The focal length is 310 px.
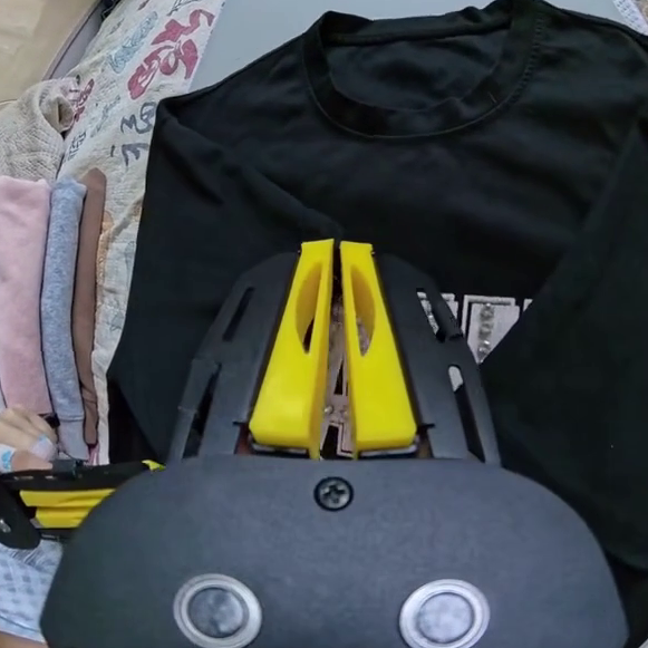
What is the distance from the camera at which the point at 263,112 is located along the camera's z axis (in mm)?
264

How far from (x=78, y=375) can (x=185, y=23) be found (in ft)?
2.161

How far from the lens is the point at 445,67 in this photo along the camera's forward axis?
0.635 ft

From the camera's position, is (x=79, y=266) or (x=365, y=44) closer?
(x=365, y=44)

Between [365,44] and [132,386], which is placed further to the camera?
[132,386]

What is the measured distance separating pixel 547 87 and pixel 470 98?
2.62 inches

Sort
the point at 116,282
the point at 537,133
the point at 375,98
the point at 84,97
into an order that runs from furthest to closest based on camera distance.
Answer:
1. the point at 84,97
2. the point at 116,282
3. the point at 375,98
4. the point at 537,133

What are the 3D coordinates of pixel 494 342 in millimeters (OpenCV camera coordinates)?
(111, 16, 191)

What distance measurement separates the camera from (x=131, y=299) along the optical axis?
32.9 cm

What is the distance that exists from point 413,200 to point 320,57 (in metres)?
0.183

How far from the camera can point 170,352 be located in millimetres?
292

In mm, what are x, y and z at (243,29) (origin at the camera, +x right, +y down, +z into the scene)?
(-116, -392, 295)

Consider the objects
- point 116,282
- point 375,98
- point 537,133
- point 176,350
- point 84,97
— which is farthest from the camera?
point 84,97

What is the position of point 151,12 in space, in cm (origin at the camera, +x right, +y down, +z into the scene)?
(-45.1, -73.4, 44.8)

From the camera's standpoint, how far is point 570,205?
16.3cm

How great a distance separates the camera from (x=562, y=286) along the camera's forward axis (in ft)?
0.536

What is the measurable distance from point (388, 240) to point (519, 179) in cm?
10.5

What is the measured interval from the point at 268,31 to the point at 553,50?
33.2cm

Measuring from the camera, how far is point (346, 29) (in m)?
0.224

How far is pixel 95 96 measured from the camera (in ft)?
1.638

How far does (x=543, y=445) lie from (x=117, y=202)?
59.6cm

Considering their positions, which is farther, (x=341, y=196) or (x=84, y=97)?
(x=84, y=97)

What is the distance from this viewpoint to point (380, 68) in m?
0.217
